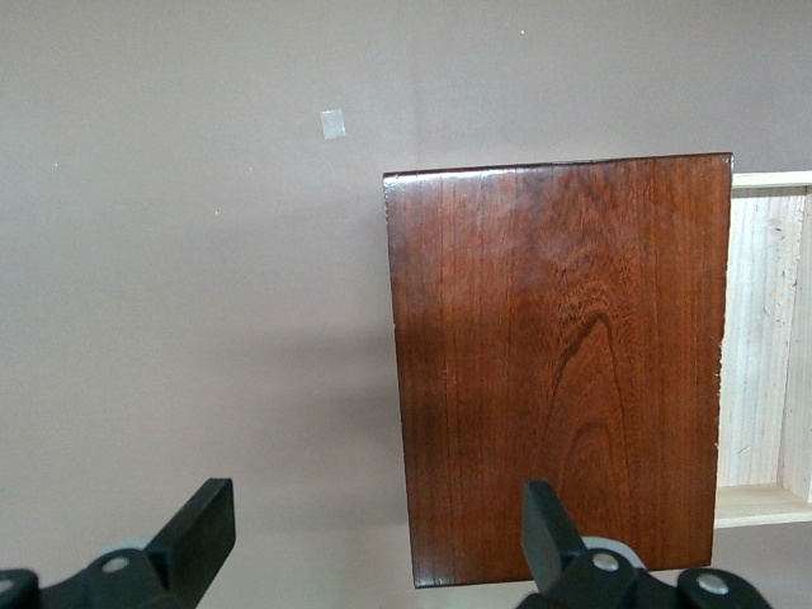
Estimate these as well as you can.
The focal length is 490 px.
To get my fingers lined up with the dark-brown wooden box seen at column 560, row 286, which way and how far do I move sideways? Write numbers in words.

One hundred twenty-three millimetres right

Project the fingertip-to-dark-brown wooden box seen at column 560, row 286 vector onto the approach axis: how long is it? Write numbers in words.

Two hundred thirteen millimetres

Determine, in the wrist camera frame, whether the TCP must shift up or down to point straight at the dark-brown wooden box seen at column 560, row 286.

Up

